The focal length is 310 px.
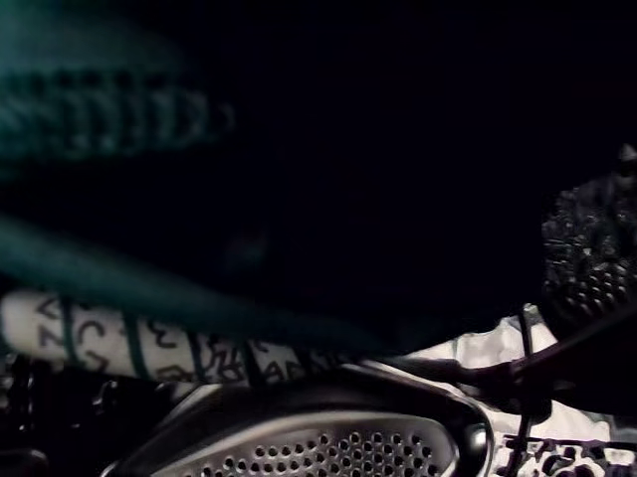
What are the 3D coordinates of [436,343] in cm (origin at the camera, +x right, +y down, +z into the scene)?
(2.7, 2.2, 7.7)

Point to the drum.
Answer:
[328, 452]

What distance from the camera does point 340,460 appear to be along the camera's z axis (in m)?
0.24

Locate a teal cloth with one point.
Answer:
[100,109]

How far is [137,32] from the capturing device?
38 mm

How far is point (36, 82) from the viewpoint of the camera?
0.04 metres

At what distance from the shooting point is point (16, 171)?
3.9 centimetres

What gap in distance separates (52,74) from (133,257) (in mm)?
25

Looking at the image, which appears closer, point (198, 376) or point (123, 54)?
point (123, 54)

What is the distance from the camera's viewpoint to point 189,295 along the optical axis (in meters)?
0.05

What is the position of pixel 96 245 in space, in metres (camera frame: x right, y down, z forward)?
(-0.033, -0.001, 0.045)

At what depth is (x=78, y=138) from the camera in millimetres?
42

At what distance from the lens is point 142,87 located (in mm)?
42

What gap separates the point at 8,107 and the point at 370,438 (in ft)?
0.89

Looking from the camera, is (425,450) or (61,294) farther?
(425,450)

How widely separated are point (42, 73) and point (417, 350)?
8.1cm

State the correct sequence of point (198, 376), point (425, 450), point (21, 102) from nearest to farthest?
1. point (21, 102)
2. point (198, 376)
3. point (425, 450)

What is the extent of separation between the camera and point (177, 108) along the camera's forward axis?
0.04 m
